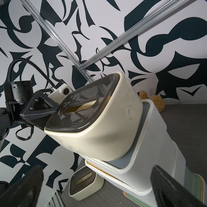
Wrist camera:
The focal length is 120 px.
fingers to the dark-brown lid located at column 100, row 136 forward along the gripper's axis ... 1.6 in
